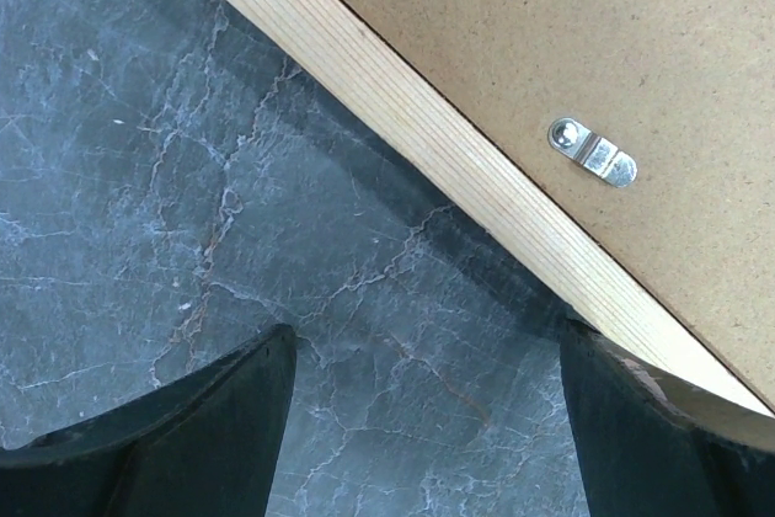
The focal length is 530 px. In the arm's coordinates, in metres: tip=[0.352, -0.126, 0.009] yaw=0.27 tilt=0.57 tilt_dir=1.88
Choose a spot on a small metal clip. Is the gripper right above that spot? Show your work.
Small metal clip: pixel (575, 142)
Going straight down, the gripper lands at: (425, 330)
Offset right in the picture ≈ 0.036 m
Offset up in the picture ≈ 0.053 m
Picture right, in the arm's axes = (cos(yaw), sin(yaw)) = (cos(0.27), sin(0.27)) = (0.964, 0.267)
Picture up, in the arm's axes = (-sin(yaw), cos(yaw)) = (-0.267, 0.964)
Move = offset right × picture right + offset up × picture up = 0.036 × (0.964, 0.267) + 0.053 × (-0.267, 0.964) = (0.021, 0.061) m
Goal = tip + move = (0.352, -0.126) + (0.021, 0.061) = (0.373, -0.065) m
Length of the move = √(0.021² + 0.061²) = 0.065 m
Lined up (within 0.02 m)? 0.065 ≥ 0.02, so no
